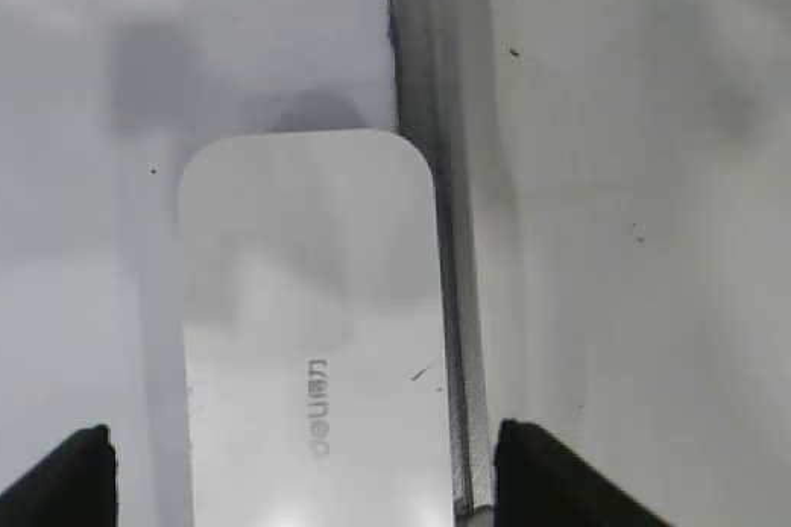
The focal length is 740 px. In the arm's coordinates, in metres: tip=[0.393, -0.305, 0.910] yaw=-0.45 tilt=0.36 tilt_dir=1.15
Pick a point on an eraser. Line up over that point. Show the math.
Eraser: pixel (315, 400)
Where the gripper would land: (300, 414)
Error right in the picture ~ 0.004 m
Error up in the picture ~ 0.004 m
Picture right, in the arm's axes = (cos(yaw), sin(yaw)) = (cos(-0.45), sin(-0.45)) = (0.900, -0.435)
Picture up, in the arm's axes = (-sin(yaw), cos(yaw)) = (0.435, 0.900)
Move = error right * picture right + error up * picture up = 0.004 * (0.900, -0.435) + 0.004 * (0.435, 0.900) = (0.005, 0.002) m
New position = tip + move = (0.393, -0.305) + (0.005, 0.002) = (0.398, -0.303) m
Distance to move = sqrt(0.005**2 + 0.002**2) = 0.005 m
Lined up to begin with (within 0.02 m)? 0.005 < 0.02, so yes
